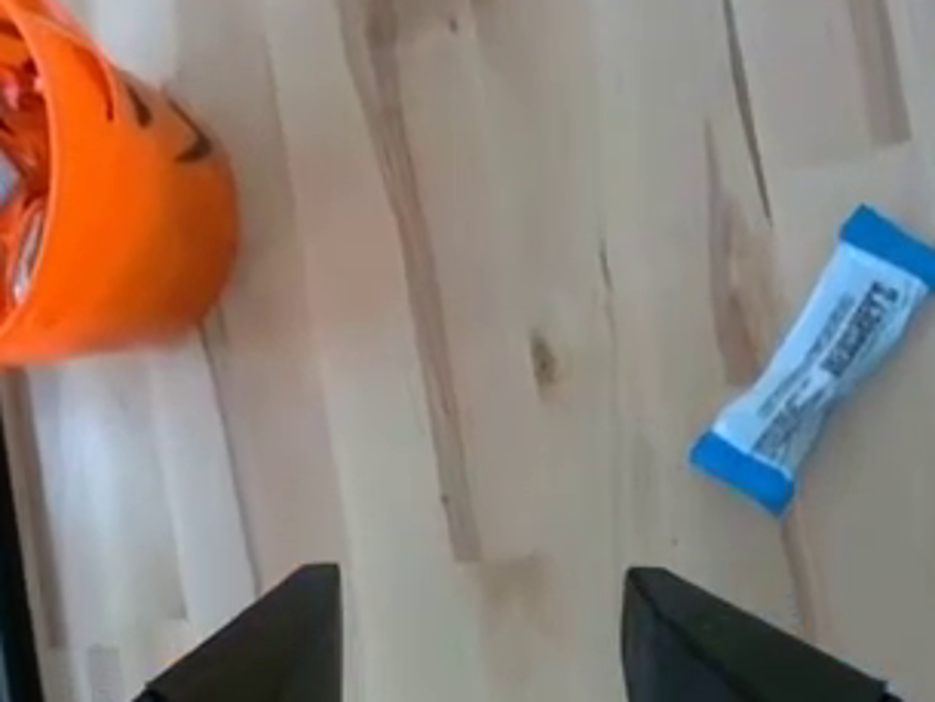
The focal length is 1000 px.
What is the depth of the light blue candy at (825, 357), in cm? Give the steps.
True span ≈ 9.1 cm
Endpoints: (737, 487), (910, 234)
Span in the image = √((910 − 737)² + (487 − 234)²) = 306 px
Depth = focal length × true span / span in the image = 1000 × 9.1 / 306 = 29.7 cm
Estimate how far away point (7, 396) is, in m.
0.483
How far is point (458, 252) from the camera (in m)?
0.370
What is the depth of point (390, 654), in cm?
39.1
